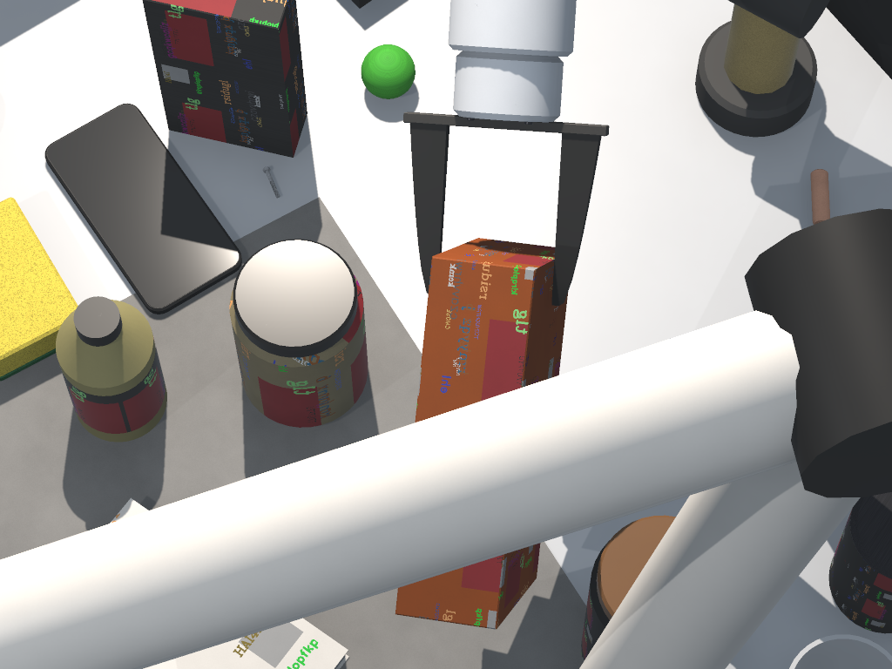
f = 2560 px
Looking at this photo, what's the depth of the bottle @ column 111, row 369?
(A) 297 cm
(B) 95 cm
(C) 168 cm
(C)
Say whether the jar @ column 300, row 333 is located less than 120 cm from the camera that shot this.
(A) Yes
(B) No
(B)
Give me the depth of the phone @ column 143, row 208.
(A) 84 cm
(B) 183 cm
(B)
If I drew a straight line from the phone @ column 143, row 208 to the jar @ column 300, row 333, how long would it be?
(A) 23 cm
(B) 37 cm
(A)
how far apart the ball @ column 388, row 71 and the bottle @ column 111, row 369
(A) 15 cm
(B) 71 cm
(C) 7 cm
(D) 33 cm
(D)
